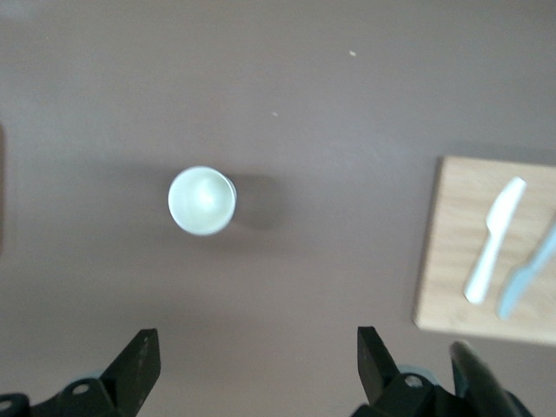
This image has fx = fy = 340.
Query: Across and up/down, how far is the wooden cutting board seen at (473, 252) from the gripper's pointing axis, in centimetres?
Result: 27.2 centimetres to the right; 3.0 centimetres down
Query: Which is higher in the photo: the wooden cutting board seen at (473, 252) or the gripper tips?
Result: the wooden cutting board seen at (473, 252)
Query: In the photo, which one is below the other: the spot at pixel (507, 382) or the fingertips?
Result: the spot at pixel (507, 382)
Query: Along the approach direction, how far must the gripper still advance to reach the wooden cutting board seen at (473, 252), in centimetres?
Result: roughly 27.9 centimetres
